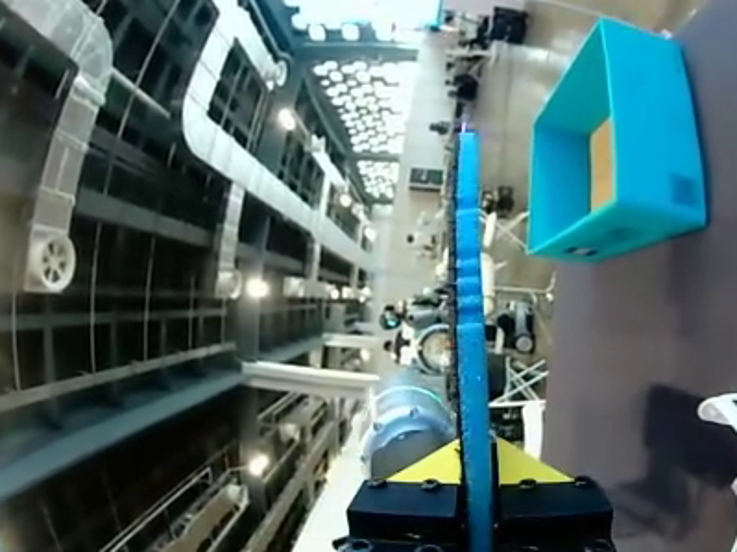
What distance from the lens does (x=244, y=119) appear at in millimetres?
5718

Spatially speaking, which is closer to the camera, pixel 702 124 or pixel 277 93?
pixel 702 124

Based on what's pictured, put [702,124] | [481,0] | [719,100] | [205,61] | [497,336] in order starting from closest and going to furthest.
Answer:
[719,100] → [702,124] → [497,336] → [205,61] → [481,0]

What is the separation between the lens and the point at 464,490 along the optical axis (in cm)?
7.7

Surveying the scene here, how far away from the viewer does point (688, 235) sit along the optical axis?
37.9cm

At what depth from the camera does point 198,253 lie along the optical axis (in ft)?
18.477

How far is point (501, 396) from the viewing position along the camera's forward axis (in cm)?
253.1

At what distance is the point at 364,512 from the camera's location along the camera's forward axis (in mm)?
69

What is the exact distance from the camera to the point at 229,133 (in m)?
5.376

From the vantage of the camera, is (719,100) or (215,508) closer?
(719,100)

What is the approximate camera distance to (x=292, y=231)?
23.967 feet

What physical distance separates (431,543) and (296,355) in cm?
719.3

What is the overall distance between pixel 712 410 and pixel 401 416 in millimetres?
240

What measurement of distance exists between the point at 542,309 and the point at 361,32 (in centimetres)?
570.5

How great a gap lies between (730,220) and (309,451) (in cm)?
771.8

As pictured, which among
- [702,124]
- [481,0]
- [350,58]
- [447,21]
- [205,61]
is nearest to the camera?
[702,124]

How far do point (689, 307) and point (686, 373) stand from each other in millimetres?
88

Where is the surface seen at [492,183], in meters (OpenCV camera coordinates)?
(1.689, -1.323, 5.175)

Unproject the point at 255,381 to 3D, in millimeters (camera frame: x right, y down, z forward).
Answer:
(-1926, 1653, 6088)

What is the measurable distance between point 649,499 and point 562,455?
372 mm

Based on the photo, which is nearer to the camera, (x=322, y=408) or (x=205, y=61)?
(x=205, y=61)

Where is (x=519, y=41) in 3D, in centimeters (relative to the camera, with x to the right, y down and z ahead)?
(193.0, -348.1, 462.2)

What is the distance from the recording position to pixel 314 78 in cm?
678.3
